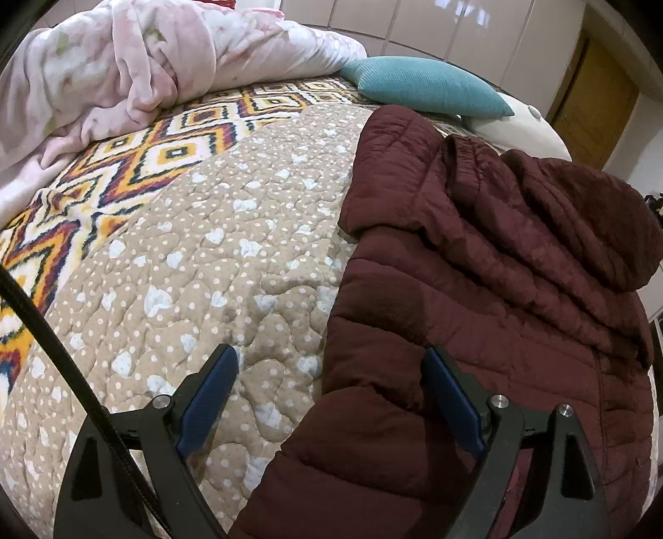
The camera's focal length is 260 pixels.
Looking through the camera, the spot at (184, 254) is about 13.4 centimeters away.
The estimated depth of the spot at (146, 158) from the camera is 20.8 centimeters.
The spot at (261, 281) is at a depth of 13.5 centimeters.
